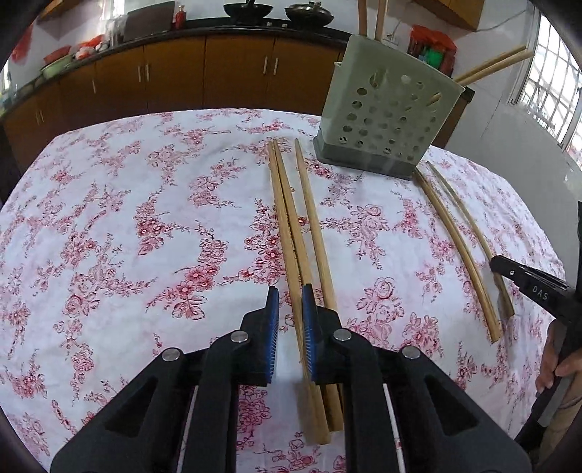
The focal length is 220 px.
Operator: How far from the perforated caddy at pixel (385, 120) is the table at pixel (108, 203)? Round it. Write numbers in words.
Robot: Twenty-seven centimetres
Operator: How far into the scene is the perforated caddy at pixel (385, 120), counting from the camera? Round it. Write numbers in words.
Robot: Nineteen centimetres
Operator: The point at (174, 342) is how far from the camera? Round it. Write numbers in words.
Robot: Ten centimetres
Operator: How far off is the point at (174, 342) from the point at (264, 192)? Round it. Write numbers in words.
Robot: Fourteen centimetres
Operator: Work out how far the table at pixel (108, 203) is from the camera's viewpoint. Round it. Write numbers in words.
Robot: Fifteen centimetres
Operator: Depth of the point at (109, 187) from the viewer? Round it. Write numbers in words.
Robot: Sixteen centimetres
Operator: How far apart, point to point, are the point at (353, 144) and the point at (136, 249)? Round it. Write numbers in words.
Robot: Twenty-two centimetres
